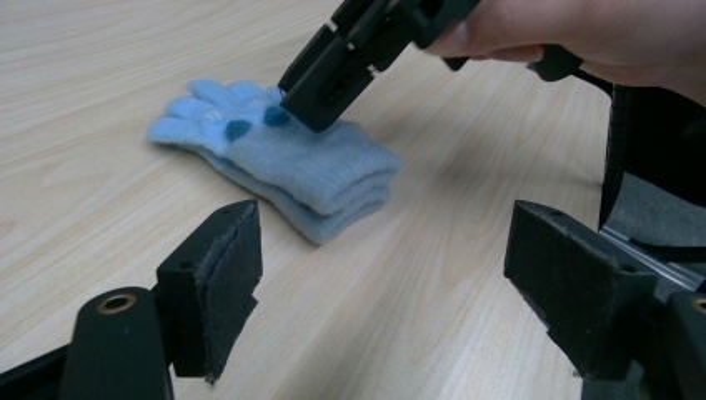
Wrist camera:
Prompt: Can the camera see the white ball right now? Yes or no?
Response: no

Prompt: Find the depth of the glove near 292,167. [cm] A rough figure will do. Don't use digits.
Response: seventeen centimetres

